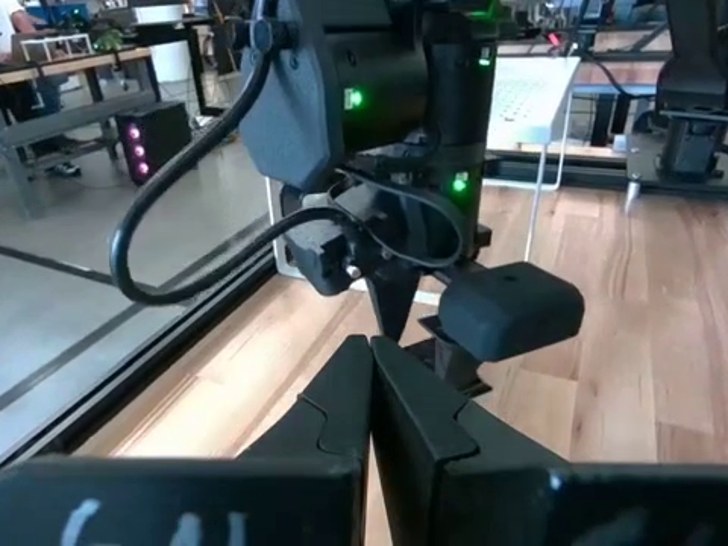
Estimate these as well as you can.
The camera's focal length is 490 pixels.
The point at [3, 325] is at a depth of 79.2 inches.
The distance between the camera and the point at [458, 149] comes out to 9.8 inches.
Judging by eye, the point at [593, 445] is 11.5 inches from the camera.
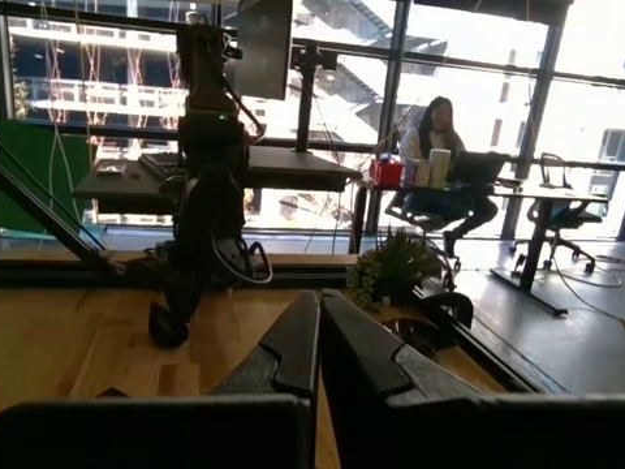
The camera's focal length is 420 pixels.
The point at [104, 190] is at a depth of 40.6 inches.
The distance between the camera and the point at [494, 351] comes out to 23.0 inches.
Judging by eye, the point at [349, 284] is 28.7 inches from the camera.
